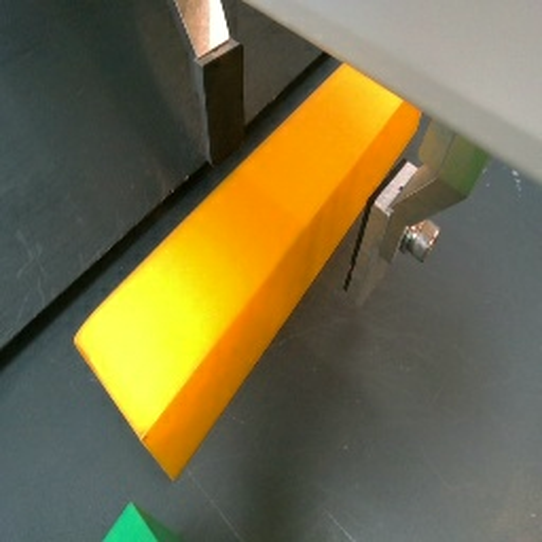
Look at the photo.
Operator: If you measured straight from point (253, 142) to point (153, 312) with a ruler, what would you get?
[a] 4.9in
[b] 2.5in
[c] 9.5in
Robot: a
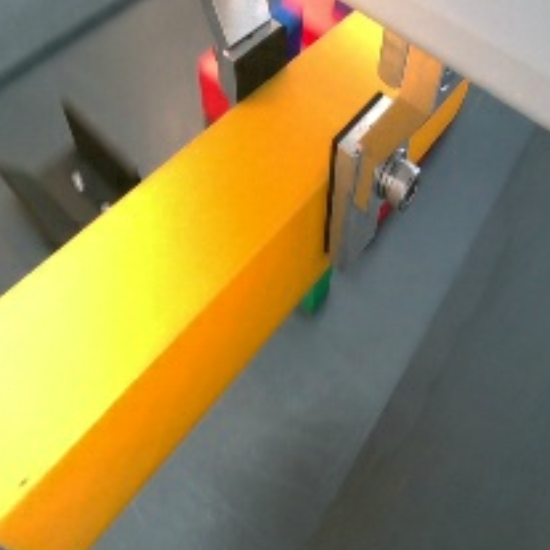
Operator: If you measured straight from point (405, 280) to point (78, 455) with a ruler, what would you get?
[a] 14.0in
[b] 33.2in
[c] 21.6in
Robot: a
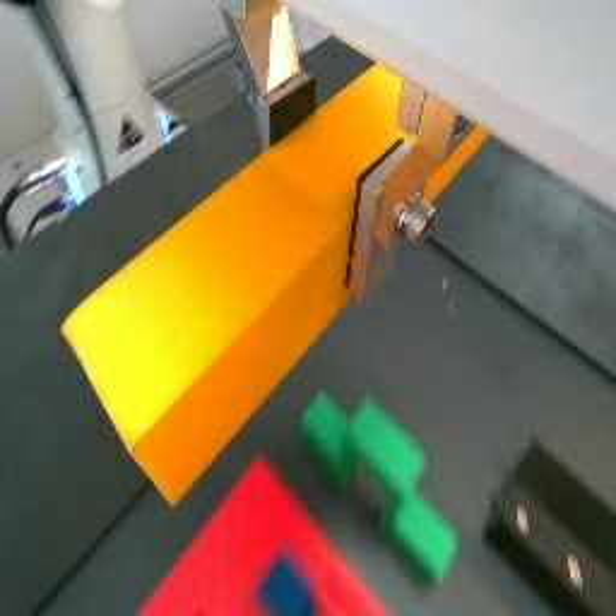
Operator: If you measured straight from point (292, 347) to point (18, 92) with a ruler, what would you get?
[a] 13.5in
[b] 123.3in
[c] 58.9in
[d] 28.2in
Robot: d
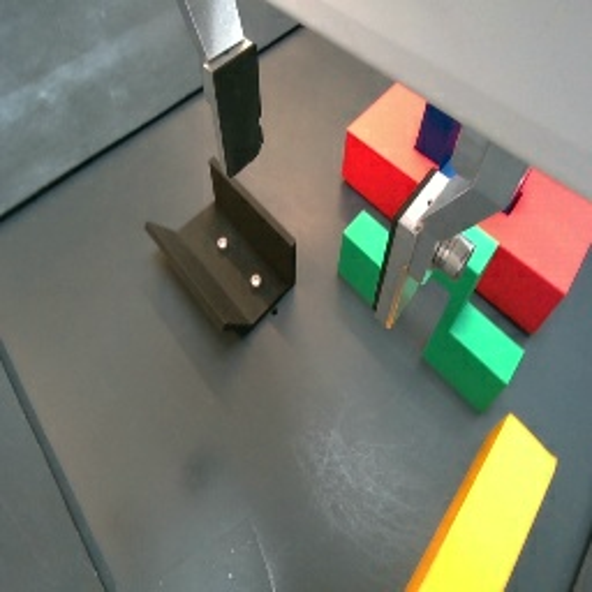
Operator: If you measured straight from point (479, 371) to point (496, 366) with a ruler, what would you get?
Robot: 0.5in
